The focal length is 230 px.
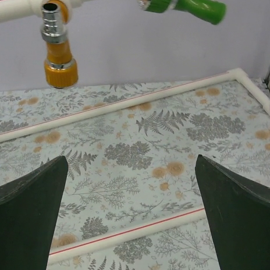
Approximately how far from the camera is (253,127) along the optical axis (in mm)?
591

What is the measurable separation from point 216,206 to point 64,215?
17.95 inches

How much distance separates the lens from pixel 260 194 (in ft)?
0.281

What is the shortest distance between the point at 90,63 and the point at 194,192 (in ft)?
1.703

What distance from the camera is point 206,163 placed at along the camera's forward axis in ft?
0.432

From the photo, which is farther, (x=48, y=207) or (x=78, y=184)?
(x=78, y=184)

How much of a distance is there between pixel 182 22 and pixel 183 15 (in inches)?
0.72

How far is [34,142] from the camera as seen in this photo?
0.662 m

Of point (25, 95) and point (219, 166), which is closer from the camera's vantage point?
point (219, 166)

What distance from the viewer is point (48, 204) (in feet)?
0.382

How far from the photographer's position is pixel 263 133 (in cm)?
57.2

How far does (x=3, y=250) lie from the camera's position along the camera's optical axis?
7.7 centimetres

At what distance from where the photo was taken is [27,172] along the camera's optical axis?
59.4cm

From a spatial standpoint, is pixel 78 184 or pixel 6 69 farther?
pixel 6 69

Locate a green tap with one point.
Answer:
(184,3)

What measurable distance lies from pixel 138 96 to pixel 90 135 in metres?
0.196

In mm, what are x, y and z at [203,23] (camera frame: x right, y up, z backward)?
(189, 307, -625)

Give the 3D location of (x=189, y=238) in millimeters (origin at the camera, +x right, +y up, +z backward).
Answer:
(104, -199, -435)
